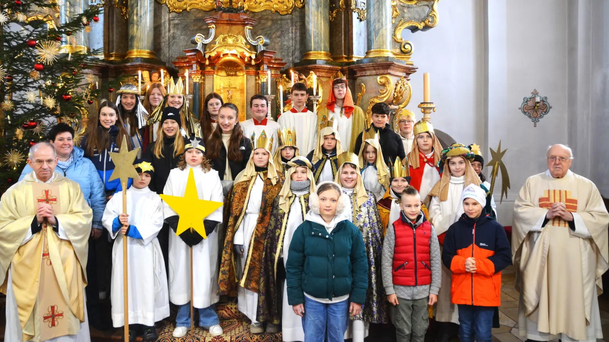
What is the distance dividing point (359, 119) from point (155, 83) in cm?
265

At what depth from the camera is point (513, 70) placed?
388 inches

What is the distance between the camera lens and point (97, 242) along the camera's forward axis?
15.5ft

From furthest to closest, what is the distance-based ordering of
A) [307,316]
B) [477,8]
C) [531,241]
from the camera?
[477,8] > [531,241] > [307,316]

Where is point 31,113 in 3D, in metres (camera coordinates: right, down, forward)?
(-2.62, -0.55, 4.71)

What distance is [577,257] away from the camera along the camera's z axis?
4387mm

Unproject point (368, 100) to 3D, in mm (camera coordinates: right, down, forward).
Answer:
(1018, -1127, 7840)

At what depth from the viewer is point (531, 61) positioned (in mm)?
9805

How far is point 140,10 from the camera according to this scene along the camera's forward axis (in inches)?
318

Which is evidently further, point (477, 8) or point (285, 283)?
point (477, 8)

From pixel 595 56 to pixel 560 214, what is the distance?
6039 millimetres

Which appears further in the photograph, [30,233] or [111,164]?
[111,164]

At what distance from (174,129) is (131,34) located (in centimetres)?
405

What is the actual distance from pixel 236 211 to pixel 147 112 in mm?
2135

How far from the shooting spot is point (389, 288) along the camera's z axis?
4.06 m

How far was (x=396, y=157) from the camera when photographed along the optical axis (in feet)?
17.0

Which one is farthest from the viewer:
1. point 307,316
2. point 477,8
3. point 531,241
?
point 477,8

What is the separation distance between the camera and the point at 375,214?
4418 millimetres

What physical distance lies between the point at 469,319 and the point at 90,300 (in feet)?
11.3

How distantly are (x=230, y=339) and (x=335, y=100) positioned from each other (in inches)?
123

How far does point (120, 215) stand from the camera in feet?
13.6

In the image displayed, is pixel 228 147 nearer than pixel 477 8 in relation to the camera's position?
Yes

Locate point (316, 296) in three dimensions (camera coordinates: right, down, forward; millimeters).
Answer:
(89, 960, 3760)
